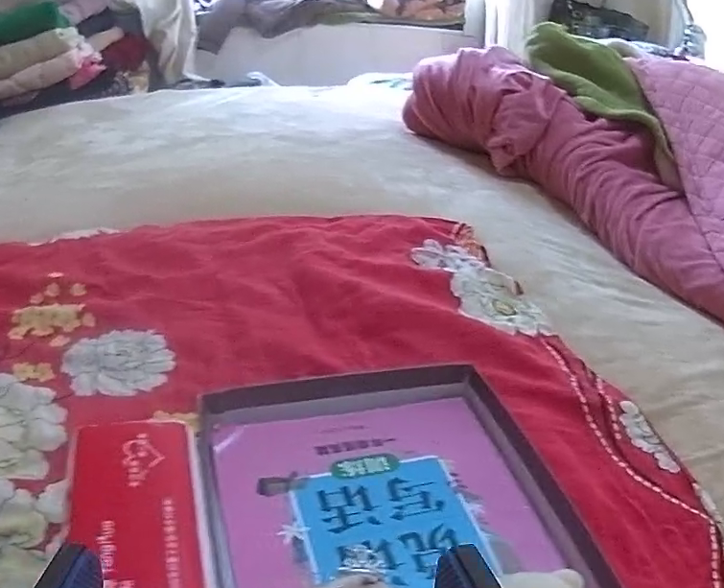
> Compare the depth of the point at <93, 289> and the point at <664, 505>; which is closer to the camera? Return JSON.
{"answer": "point at <664, 505>"}
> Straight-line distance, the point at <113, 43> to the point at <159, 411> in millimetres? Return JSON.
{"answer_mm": 2238}
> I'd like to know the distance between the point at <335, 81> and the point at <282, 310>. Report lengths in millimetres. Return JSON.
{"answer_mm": 2605}
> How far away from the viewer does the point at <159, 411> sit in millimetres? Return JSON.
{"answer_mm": 449}
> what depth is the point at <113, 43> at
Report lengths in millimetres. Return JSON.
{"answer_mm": 2168}
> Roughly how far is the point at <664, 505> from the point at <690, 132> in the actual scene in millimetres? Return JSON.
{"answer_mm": 757}
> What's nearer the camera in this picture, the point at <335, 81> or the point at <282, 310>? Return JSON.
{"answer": "point at <282, 310>"}
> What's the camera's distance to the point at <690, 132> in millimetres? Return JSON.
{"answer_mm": 898}
